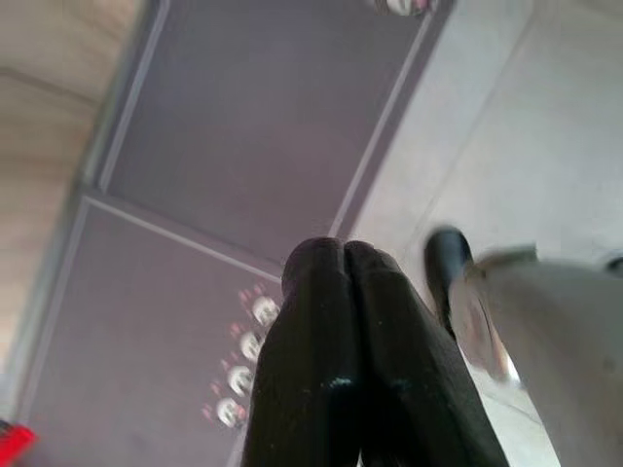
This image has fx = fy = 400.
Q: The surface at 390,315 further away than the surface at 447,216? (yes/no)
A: no
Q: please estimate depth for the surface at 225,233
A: 0.630m
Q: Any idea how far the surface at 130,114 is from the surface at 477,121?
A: 0.550m
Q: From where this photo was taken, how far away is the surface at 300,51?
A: 0.604m
